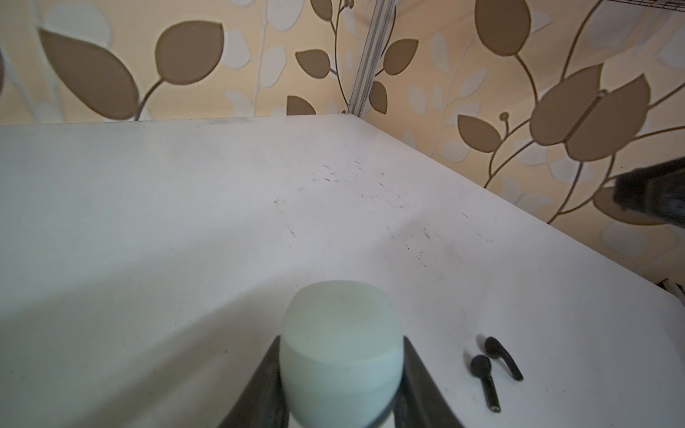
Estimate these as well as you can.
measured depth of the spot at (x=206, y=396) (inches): 5.1
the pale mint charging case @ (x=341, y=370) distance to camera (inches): 2.4
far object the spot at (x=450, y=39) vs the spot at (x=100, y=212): spot at (x=450, y=39)
